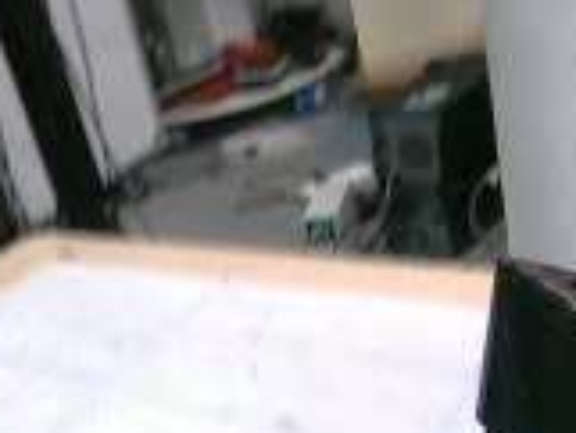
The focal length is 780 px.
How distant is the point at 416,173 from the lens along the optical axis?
168.6cm

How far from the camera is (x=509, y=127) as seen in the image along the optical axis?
0.171 m

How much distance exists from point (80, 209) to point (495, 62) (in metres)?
1.397

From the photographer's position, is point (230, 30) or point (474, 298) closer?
point (474, 298)

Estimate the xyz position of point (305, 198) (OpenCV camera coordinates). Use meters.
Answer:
(0.040, -0.047, 2.242)

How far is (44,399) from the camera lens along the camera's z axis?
0.464 meters

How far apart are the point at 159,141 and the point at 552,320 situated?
8.660ft

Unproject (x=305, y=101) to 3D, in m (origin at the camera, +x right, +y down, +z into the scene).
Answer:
(0.051, -0.416, 2.957)

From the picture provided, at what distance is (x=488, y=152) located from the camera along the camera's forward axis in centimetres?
177.1

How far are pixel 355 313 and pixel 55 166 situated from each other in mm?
1089

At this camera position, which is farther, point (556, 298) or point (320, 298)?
point (320, 298)

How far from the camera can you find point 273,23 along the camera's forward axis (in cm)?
322.1

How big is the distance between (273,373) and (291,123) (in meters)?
2.447

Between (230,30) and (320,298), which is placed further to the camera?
(230,30)

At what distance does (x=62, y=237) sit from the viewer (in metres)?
0.745

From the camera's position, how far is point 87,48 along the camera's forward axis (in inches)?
92.97

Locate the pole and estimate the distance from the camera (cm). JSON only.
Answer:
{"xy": [534, 69], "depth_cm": 16.1}

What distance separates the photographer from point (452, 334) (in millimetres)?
448
